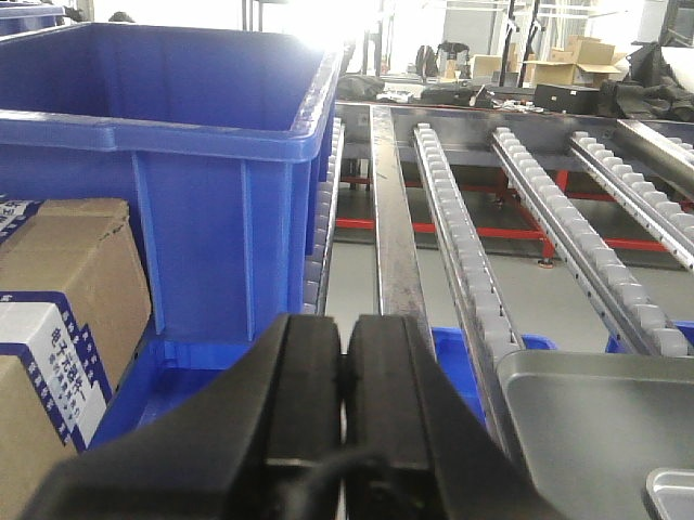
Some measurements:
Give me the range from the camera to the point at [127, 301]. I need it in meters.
From where the picture was taken, the point at [127, 301] is about 0.352 metres away.
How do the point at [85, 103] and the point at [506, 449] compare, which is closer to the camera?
Between the point at [506, 449] and the point at [85, 103], the nearer to the camera turns out to be the point at [506, 449].
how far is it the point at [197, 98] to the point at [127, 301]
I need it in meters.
As the crow flies, the point at [197, 98] to the point at [127, 301] is 0.446 metres.
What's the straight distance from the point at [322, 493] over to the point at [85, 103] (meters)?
Measured in 3D, the distance from the point at [322, 493] to the point at [85, 103] is 0.712 metres.
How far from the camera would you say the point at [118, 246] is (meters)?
The depth at the point at [118, 246] is 0.335 metres.
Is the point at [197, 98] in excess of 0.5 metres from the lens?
Yes
